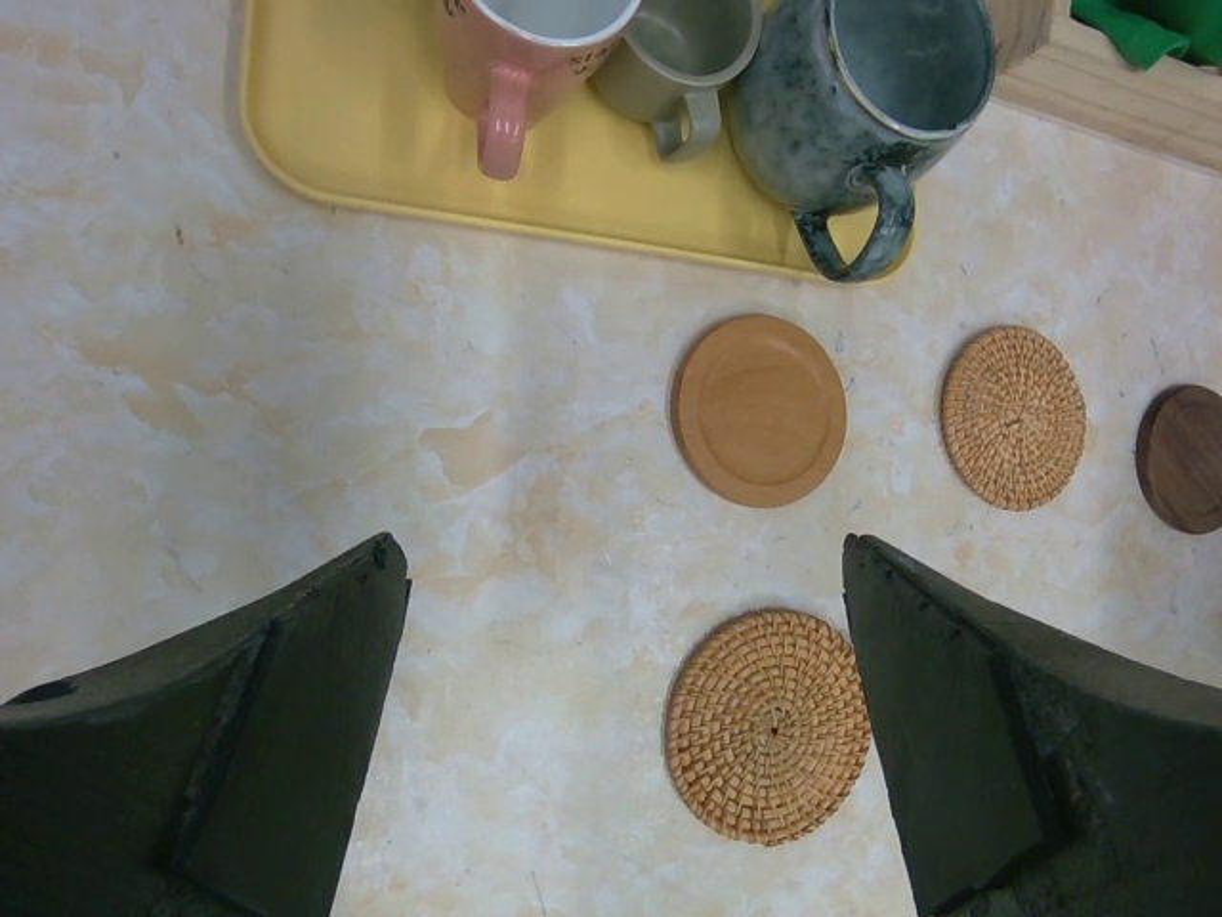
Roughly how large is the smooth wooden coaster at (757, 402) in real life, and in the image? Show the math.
True size ≈ 8.9 cm
Edge pixels: (759, 316), (759, 507)
Size in pixels = 507 - 316 = 191 px
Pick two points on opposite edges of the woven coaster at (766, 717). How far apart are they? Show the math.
True size ≈ 10.7 cm
Edge pixels: (740, 617), (789, 839)
Size in pixels = √((789 - 740)² + (839 - 617)²) = 227 px
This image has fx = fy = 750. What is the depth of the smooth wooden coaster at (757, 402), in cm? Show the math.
Distance from the camera = focal length × true size / size in pixels = 750 × 8.9 / 191 = 34.9 cm
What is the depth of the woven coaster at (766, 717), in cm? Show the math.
Distance from the camera = focal length × true size / size in pixels = 750 × 10.7 / 227 = 35.4 cm
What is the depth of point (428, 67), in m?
0.306
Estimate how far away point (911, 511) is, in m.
0.380
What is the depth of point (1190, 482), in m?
0.441
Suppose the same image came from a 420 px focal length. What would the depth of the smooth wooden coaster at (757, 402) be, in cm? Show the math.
Distance from the camera = focal length × true size / size in pixels = 420 × 8.9 / 191 = 19.6 cm
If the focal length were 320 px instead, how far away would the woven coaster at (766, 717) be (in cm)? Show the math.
Distance from the camera = focal length × true size / size in pixels = 320 × 10.7 / 227 = 15.1 cm
